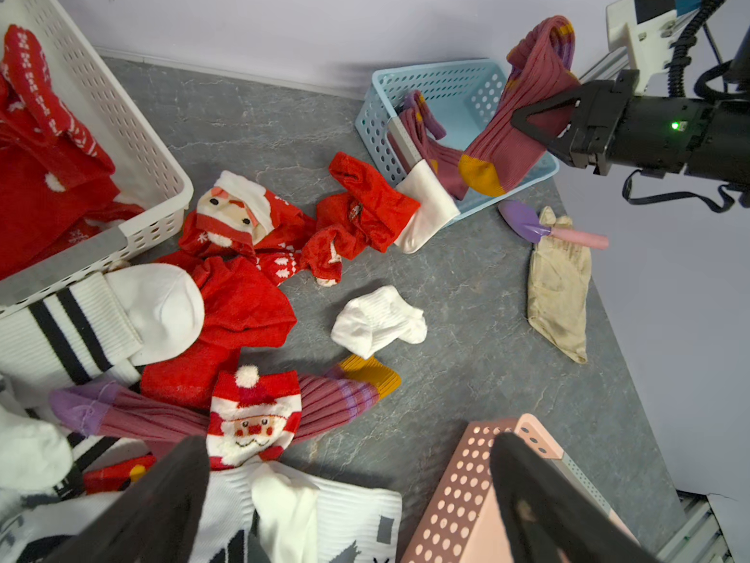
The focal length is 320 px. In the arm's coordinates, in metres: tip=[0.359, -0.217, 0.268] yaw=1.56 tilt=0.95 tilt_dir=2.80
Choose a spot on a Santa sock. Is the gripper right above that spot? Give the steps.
Santa sock: at (254, 403)
Spot straight below the gripper: (239, 432)
Offset right in the image ≈ 0.012 m
Offset up in the image ≈ 0.021 m
Image right, in the arm's axes = (cos(yaw), sin(yaw)) = (cos(1.56), sin(1.56)) = (0.011, 1.000)
Image up, in the arm's axes = (-sin(yaw), cos(yaw)) = (-1.000, 0.011)
Move = offset right * image right + offset up * image up = 0.012 * (0.011, 1.000) + 0.021 * (-1.000, 0.011) = (-0.021, 0.012) m
Goal = tip + move = (0.359, -0.217) + (-0.021, 0.012) = (0.338, -0.205) m
Length of the move = sqrt((-0.021)^2 + 0.012^2) = 0.024 m
Lined up (within 0.02 m)? 0.024 >= 0.02, so no
